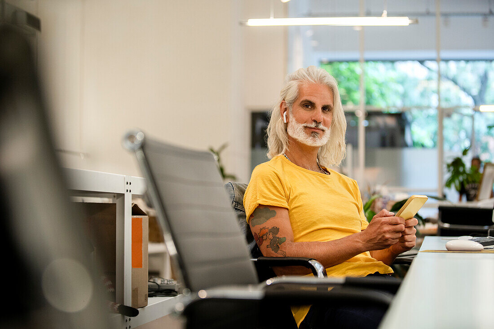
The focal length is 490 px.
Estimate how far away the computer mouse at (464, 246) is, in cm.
142.1
